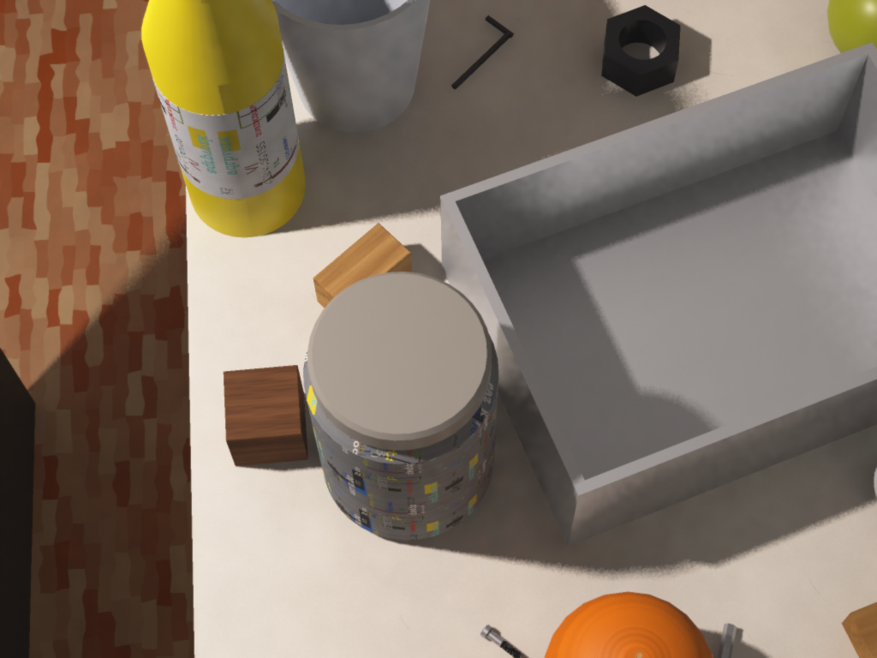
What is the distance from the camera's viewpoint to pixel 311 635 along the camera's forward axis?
730 millimetres

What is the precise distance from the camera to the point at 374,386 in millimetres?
642

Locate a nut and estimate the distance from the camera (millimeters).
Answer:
(647, 32), 854 millimeters

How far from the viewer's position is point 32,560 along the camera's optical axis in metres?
1.393

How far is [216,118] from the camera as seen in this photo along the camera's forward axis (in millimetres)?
714

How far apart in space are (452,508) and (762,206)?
0.234m

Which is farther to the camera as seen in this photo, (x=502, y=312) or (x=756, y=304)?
(x=756, y=304)

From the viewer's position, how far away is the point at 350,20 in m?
0.854

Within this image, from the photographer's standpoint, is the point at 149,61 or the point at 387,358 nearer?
the point at 387,358

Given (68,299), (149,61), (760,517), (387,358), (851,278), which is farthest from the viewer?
(68,299)

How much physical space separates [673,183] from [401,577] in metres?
0.243

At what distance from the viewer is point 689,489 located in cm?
74.2

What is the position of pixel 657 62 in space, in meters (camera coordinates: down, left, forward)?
(-0.138, -0.113, 0.833)

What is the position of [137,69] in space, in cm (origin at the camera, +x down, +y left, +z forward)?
(-25.8, 30.0, 160.4)

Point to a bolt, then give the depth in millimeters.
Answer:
(499,642), 723 millimeters

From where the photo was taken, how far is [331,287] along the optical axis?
77.4cm

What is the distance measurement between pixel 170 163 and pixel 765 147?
85.6cm

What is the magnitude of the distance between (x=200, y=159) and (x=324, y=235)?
0.090m

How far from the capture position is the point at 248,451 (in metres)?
0.748
